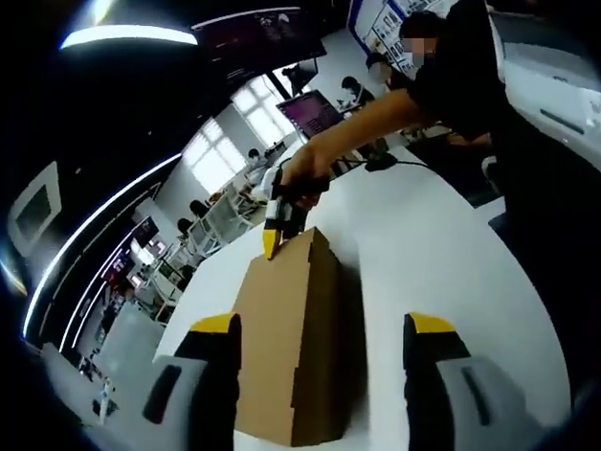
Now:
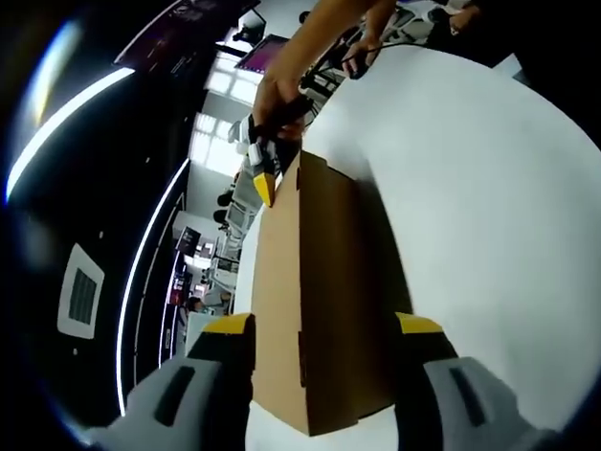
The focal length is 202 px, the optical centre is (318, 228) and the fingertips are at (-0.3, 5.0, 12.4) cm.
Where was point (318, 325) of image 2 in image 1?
[309, 367]
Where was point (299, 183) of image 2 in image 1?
[310, 257]
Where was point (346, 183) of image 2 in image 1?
[336, 265]
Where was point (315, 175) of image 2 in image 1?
[320, 253]
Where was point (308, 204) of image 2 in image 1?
[313, 275]
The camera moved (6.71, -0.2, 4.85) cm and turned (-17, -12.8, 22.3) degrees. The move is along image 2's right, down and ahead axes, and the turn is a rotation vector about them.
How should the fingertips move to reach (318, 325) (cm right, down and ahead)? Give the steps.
Match in image 1: (309, 367)
Lens distortion: too large to triangulate
Depth by eye ≈ 13.5 cm
Right of the camera ≈ 0.0 cm
Down from the camera ≈ 7.0 cm
From the fingertips = (right, down, depth) - fingertips = (0.0, 7.0, 13.5) - (-0.3, 5.0, 12.4) = (0.3, 2.0, 1.1) cm
Between the fingers? no
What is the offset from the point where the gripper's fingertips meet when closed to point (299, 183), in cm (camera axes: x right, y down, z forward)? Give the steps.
Match in image 1: (310, 257)
Lens distortion: small
Corrected for the turn = (310, 257) rotated by (17, 12.8, -22.3) degrees = (355, 190)
Disparity in x = 355 - 299 = 56 px
Pixels from centre = 355 - 318 = 37 px
Depth = (focal length * move right - pixels from centre * move ahead) / disparity = (202 * 6.71 - 37 * 4.85) / 56 = (1355.42 - 179.45) / 56 = 1175.97 / 56 = 21.0 cm
Right of the camera = (x - centre x) * depth / focal length = (299 - 318) * 21.0 / 202 = -2.0 cm
Down from the camera = (y - centre y) * depth / focal length = (183 - 228) * 21.0 / 202 = -4.7 cm
From the fingertips = (right, down, depth) - fingertips = (-2.0, -4.7, 21.0) - (-0.3, 5.0, 12.4) = (-1.7, -9.7, 8.6) cm
Between the fingers? no
